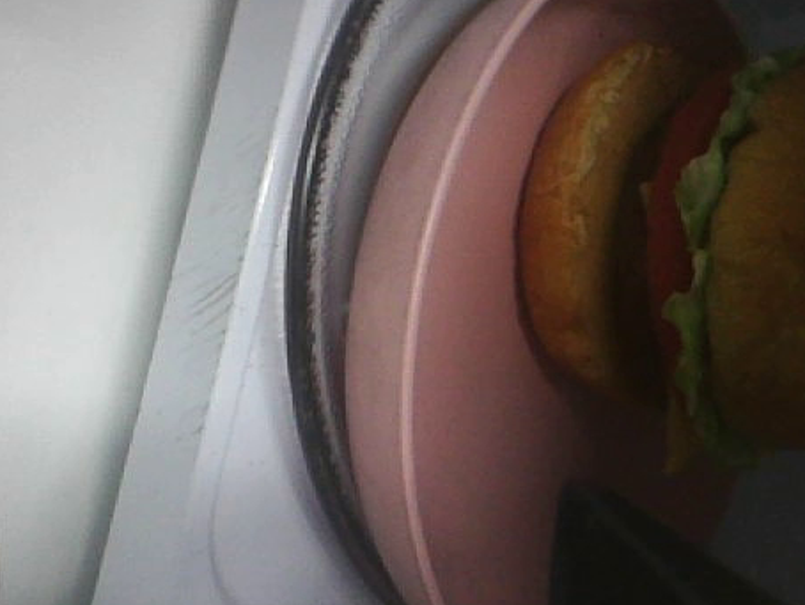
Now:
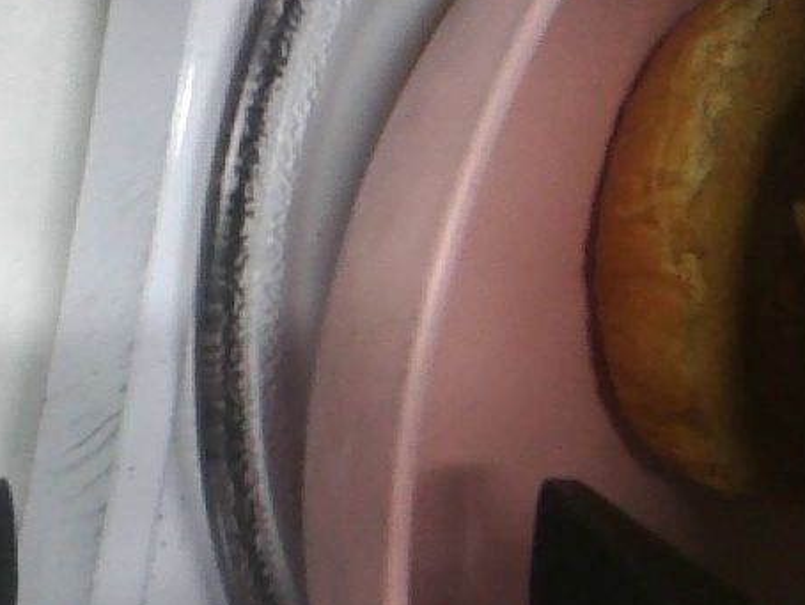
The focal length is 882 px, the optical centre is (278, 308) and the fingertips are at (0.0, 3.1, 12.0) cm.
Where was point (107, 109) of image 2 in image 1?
[231, 79]
